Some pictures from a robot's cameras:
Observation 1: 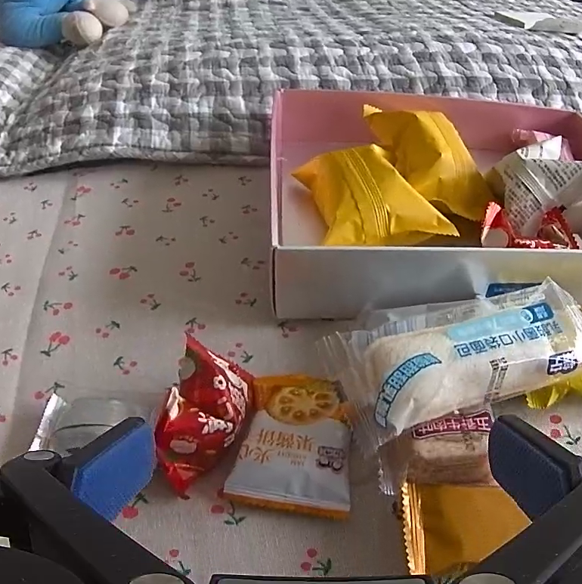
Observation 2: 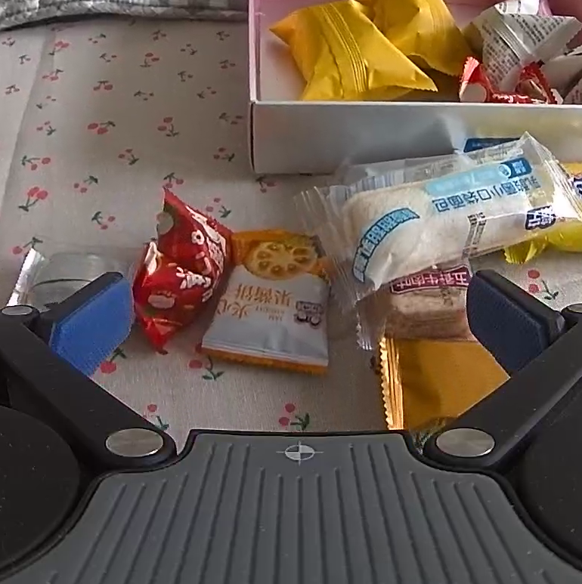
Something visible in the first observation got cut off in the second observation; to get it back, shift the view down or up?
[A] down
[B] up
B
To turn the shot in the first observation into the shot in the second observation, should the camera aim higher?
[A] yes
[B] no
B
